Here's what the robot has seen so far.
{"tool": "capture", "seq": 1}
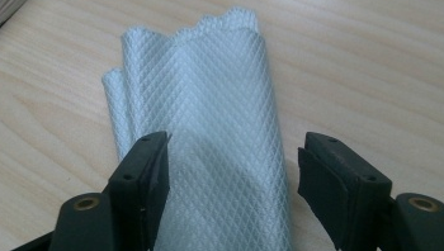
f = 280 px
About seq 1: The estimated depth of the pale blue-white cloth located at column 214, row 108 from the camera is 116 mm.
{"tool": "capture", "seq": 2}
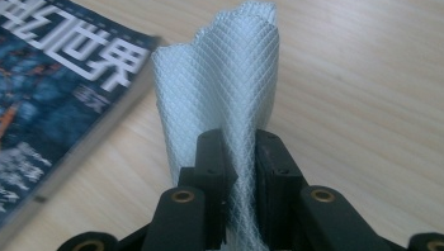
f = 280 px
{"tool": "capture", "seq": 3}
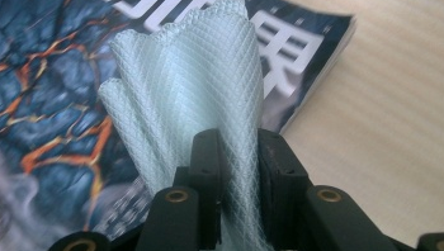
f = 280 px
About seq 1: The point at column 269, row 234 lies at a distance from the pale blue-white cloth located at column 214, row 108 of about 54 mm.
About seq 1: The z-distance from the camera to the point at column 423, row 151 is 123 mm.
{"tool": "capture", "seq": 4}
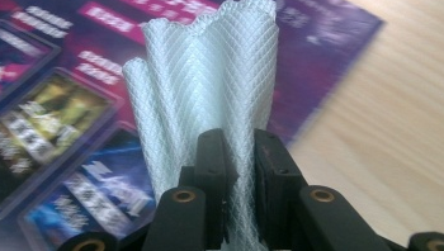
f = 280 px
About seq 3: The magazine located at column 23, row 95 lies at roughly 129 mm from the camera.
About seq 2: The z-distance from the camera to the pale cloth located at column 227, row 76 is 98 mm.
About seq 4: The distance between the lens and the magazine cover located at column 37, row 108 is 126 mm.
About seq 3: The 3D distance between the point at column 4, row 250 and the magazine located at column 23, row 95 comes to 70 mm.
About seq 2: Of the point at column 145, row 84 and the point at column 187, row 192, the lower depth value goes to the point at column 187, row 192.
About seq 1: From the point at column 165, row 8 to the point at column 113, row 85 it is 55 mm.
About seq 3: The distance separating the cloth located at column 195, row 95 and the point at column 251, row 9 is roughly 69 mm.
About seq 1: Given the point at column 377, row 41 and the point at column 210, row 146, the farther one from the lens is the point at column 377, row 41.
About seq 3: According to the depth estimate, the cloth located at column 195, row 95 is 99 mm from the camera.
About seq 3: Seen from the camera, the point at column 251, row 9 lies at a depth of 142 mm.
